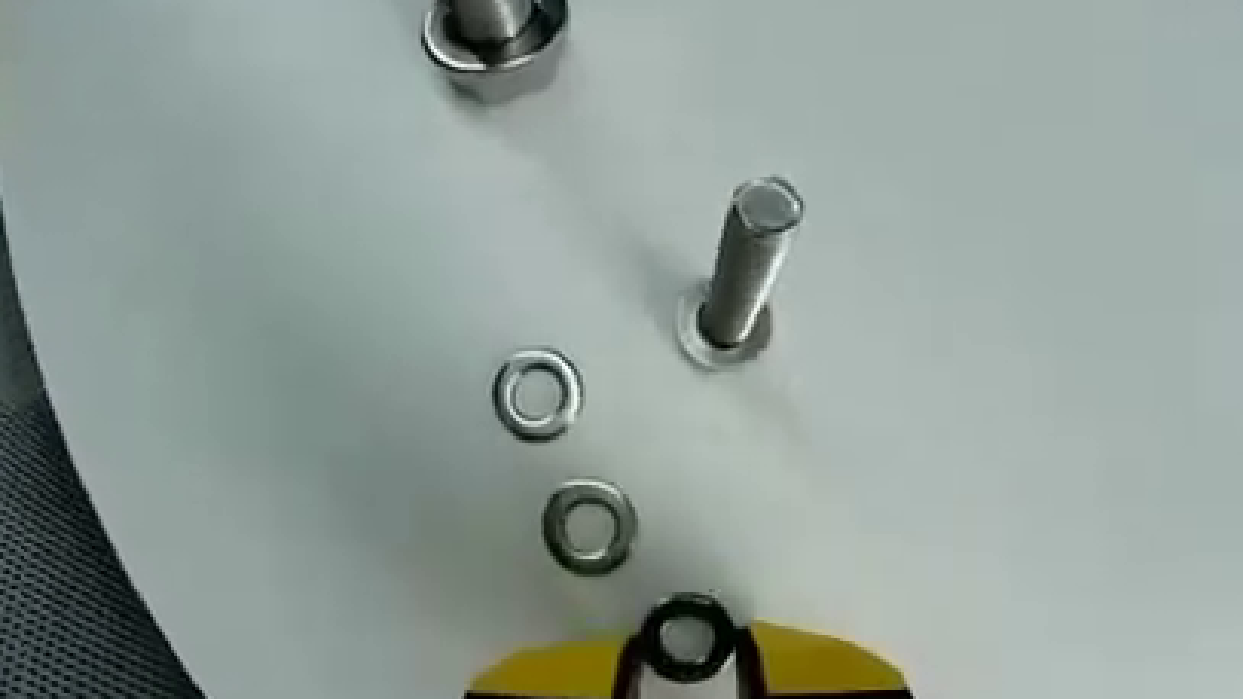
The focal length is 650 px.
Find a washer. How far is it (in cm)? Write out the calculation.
Pixel: (539, 361)
Endpoints: (537, 349), (537, 441)
Apparent size = 441 - 349 = 92 px
Actual size ≈ 2.0 cm
Distance from the camera = focal length * actual size / apparent size = 650 * 2.0 / 92 = 14.1 cm
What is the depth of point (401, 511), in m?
0.13
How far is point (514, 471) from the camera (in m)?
0.13
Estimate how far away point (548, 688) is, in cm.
8.5
